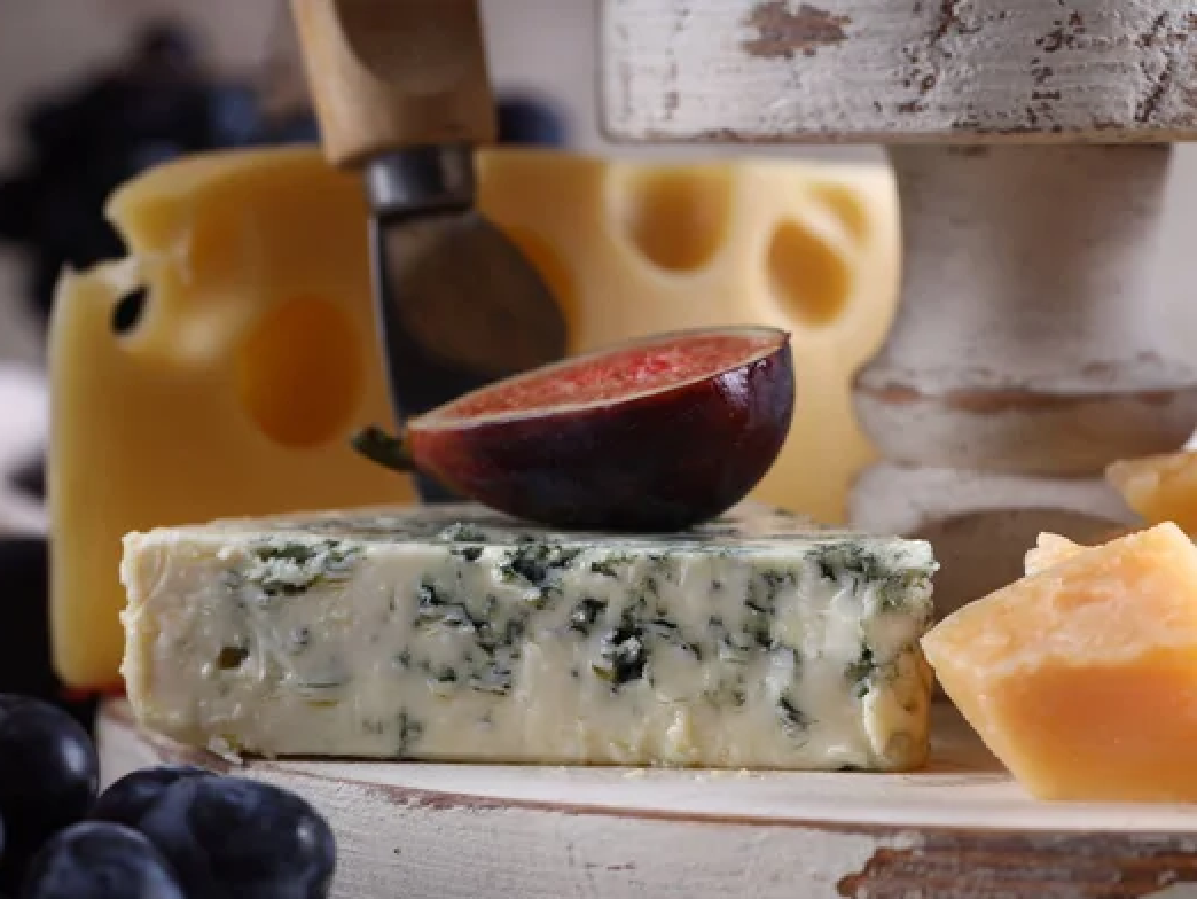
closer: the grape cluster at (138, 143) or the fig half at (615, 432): fig half
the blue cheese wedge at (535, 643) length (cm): 10.2
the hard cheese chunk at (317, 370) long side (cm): 13.5
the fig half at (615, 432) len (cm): 5.8
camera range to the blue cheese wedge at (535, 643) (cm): 41.1
